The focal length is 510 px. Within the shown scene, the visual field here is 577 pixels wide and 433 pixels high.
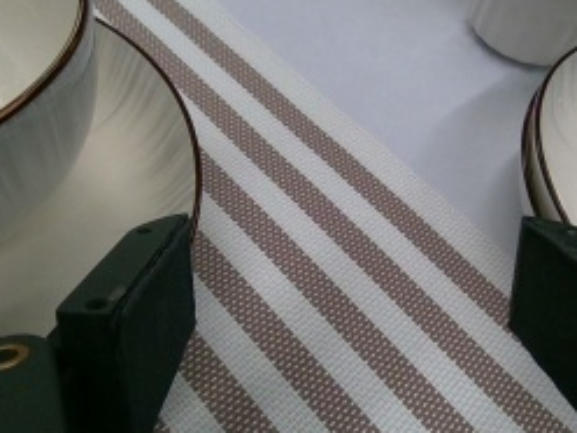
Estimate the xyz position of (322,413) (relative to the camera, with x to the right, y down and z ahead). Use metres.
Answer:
(0.010, 0.057, 0.146)

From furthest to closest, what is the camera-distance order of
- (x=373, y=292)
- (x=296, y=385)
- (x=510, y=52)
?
1. (x=510, y=52)
2. (x=373, y=292)
3. (x=296, y=385)

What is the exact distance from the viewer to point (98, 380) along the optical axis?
69 millimetres

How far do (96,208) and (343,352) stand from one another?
0.092 meters

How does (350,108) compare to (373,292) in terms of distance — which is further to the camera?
(350,108)

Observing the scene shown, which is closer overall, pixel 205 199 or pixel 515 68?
pixel 205 199

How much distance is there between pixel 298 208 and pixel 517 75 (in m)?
0.141

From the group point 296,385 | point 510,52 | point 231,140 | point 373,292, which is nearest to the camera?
point 296,385

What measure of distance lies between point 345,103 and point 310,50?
0.037 meters

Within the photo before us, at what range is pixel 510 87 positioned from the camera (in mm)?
240

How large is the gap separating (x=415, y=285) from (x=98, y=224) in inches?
4.20

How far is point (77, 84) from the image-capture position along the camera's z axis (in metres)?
0.120

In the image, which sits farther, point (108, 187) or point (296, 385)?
point (108, 187)

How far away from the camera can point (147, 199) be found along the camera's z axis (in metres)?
0.166

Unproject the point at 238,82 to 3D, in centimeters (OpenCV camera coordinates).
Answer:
(-2.1, -5.7, 21.9)

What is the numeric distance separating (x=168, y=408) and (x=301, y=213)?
0.260ft

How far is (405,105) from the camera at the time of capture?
0.224m

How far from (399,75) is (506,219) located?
0.280 feet

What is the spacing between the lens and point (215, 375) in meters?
0.149

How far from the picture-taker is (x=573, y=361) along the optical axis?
7.8 cm

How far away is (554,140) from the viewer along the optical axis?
0.189 metres

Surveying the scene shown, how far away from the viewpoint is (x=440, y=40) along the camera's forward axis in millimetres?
254

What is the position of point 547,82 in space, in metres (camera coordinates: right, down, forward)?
(0.095, -0.049, 0.180)
